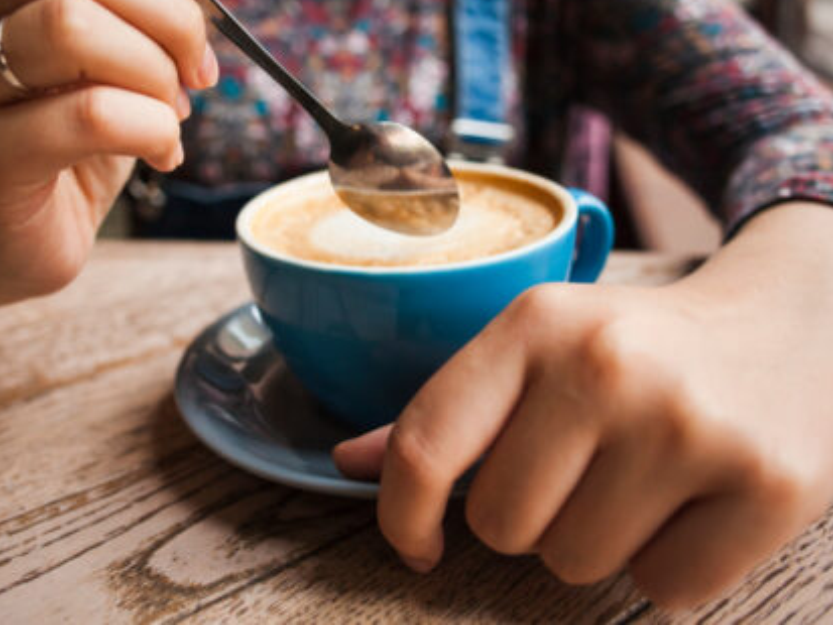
the blue ceramic cup at 404,305 length estimate ... 4.1 inches.
the blue ceramic cup at 404,305 camera range ... 12.1 inches.
dist the ring on finger at 5,59 to the gray saucer at 259,408 ... 5.2 inches.
